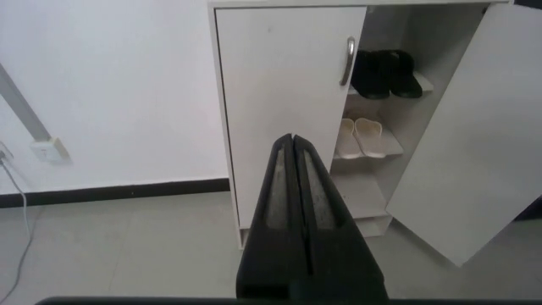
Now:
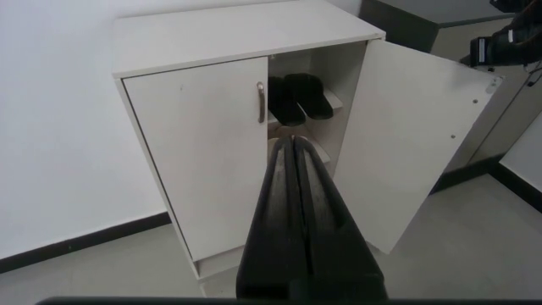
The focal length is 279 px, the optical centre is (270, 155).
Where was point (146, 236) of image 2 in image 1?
[199, 199]
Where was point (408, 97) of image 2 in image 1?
[529, 79]
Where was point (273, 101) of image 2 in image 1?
[356, 73]
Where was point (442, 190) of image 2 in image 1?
[533, 218]
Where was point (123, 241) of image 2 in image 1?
[178, 198]
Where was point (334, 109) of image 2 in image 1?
[424, 91]
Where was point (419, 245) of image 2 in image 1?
[493, 273]
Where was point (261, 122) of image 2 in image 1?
[342, 85]
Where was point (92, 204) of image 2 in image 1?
[159, 156]
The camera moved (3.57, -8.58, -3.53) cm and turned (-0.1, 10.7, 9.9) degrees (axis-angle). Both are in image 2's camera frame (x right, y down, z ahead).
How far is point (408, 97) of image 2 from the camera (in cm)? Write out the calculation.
In image 1: (529, 79)
Lens distortion: small
With the camera's turn undone = (529, 79) rotated by (0.1, -10.7, -9.9) degrees = (432, 55)
Parallax in y = 55 - 97 = -42 px
Pixels from centre = 55 - 155 = -100 px
Depth = (focal length · move down - pixels from centre · move ahead) / parallax = (279 · (-8.58) - (-100) · (-3.53)) / (-42) = (-2393.82 - 353) / (-42) = -2746.82 / (-42) = 65.4 cm
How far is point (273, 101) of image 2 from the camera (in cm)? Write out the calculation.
In image 1: (356, 73)
Lens distortion: small
With the camera's turn undone = (356, 73) rotated by (0.1, -10.7, -9.9) degrees = (287, 67)
Parallax in y = 67 - 101 = -34 px
Pixels from centre = 67 - 155 = -88 px
Depth = (focal length · move down - pixels from centre · move ahead) / parallax = (279 · (-8.58) - (-88) · (-3.53)) / (-34) = (-2393.82 - 310.64) / (-34) = -2704.46 / (-34) = 79.5 cm
